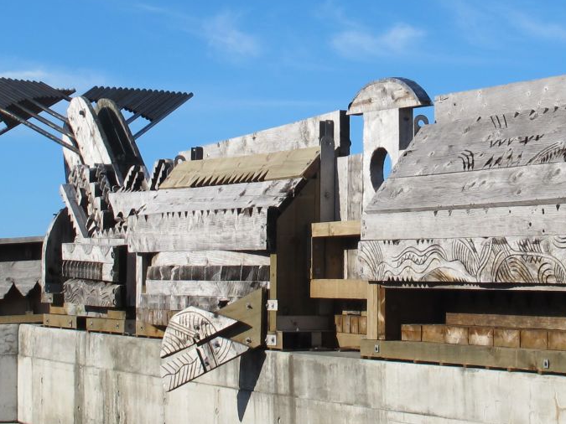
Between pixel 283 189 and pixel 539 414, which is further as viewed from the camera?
pixel 283 189

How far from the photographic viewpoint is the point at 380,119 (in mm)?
11171

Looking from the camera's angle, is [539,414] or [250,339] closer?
[539,414]

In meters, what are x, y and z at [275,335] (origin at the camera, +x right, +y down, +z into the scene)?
(-0.06, 0.98, 11.62)

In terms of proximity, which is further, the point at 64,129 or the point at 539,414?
the point at 64,129

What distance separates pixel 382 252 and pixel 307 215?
81.1 inches

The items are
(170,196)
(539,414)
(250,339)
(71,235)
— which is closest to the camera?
(539,414)

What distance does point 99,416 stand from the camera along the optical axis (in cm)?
1449

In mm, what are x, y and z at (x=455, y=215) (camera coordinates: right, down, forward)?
(1104, 26, 9231)

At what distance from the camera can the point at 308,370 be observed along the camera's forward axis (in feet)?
35.8

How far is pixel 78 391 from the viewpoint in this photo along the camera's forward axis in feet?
49.0

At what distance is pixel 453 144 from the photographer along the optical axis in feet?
31.9

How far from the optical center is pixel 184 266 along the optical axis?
1343cm

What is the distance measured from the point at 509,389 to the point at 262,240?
3596 millimetres

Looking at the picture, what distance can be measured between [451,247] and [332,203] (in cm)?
275

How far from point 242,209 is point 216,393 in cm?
159

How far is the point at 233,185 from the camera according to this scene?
13030 millimetres

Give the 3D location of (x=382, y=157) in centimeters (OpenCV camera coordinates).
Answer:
(78, -42, 1134)

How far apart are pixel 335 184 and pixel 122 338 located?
10.9 ft

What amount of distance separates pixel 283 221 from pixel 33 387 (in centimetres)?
520

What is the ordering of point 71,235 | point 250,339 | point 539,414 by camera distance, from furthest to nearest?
point 71,235, point 250,339, point 539,414

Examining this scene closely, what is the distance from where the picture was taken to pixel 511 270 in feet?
28.2

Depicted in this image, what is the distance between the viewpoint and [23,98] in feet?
61.6
